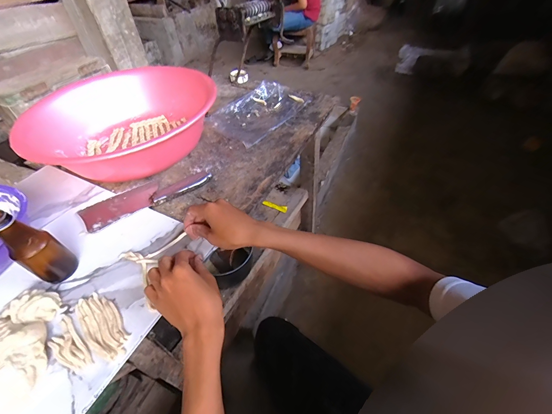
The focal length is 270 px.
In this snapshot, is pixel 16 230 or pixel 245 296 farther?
pixel 245 296

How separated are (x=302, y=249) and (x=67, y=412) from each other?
33.5 cm

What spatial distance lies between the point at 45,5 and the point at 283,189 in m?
1.705

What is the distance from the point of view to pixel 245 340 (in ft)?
3.654

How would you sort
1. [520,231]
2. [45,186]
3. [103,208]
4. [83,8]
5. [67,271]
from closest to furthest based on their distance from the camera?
[67,271] → [103,208] → [45,186] → [520,231] → [83,8]

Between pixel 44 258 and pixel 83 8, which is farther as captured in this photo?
pixel 83 8

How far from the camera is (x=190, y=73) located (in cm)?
71.1

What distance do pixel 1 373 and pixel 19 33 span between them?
1.823 metres

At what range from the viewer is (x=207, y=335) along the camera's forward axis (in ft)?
1.051

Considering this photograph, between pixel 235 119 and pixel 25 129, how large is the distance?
0.451 metres

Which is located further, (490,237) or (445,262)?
(445,262)

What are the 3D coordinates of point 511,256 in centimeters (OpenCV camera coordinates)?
(120.3, 25.3, 138.7)

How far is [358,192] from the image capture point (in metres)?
1.739

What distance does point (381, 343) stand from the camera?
1.079 m

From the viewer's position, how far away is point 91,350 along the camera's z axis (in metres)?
0.345

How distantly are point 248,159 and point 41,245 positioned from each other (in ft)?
1.311

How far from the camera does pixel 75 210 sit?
0.520m

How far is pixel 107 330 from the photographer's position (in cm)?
36.0

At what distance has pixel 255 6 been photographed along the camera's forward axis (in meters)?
0.638

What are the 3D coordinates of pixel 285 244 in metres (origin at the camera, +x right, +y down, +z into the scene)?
(0.014, 0.053, 0.385)

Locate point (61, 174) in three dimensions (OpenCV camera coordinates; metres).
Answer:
(-0.488, -0.075, 0.617)

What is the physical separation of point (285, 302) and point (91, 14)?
6.070 feet

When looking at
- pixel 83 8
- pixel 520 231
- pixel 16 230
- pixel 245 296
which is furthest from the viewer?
pixel 83 8
